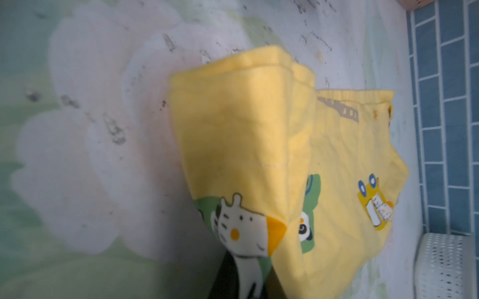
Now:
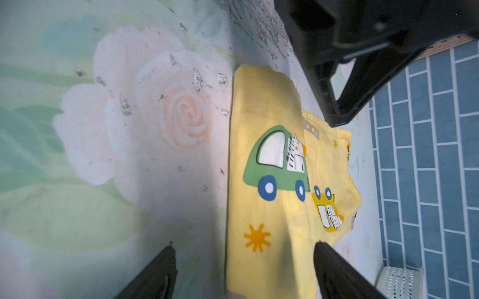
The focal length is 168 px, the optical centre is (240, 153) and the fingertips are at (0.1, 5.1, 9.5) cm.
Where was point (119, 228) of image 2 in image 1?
[140, 294]
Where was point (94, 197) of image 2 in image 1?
[101, 268]
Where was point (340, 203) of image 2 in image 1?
[386, 185]
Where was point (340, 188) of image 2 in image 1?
[383, 165]
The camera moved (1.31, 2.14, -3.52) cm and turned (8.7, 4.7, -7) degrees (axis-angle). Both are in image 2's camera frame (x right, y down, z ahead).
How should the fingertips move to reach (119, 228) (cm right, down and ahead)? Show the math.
In image 1: (140, 294)
Lens distortion: small
With the camera's turn undone = (140, 294) rotated by (-8.7, -4.7, 7) degrees = (79, 338)
Shift in y = 338 - 228 = 110 px
Pixels from centre = 338 - 153 = 185 px
Depth = (focal length * move down - pixels from centre * move ahead) / shift = (168 * 2.14 - 185 * (-3.52)) / 110 = (359.52 - (-651.2)) / 110 = 1010.72 / 110 = 9.2 cm
Right of the camera: about -6.6 cm
Down from the camera: about 3.8 cm
From the fingertips = (right, down, depth) - fingertips = (-6.6, 3.8, 9.2) - (0.1, 5.1, 9.5) = (-6.7, -1.3, -0.3) cm
Between the fingers? no
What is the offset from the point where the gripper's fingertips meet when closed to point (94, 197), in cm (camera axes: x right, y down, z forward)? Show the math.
In image 1: (101, 268)
Lens distortion: small
With the camera's turn undone = (101, 268) rotated by (-8.7, -4.7, 7) degrees = (37, 299)
Shift in y = 299 - 197 = 102 px
Pixels from centre = 299 - 153 = 146 px
Depth = (focal length * move down - pixels from centre * move ahead) / shift = (168 * 2.14 - 146 * (-3.52)) / 102 = (359.52 - (-513.92)) / 102 = 873.44 / 102 = 8.6 cm
Right of the camera: about -7.5 cm
Down from the camera: about 2.1 cm
From the fingertips = (right, down, depth) - fingertips = (-7.5, 2.1, 8.6) - (0.1, 5.1, 9.5) = (-7.6, -3.0, -0.9) cm
Between the fingers? no
